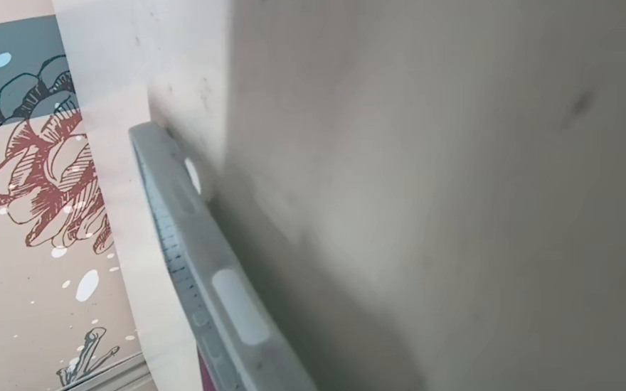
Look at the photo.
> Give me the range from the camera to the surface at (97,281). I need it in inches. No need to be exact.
The depth is 24 in.
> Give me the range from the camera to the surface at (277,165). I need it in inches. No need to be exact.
The depth is 4 in.
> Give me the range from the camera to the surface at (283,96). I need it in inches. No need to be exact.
The depth is 4 in.
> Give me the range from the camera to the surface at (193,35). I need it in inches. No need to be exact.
The depth is 5 in.
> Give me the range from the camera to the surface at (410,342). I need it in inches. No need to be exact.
The depth is 3 in.
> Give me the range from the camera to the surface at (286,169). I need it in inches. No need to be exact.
The depth is 4 in.
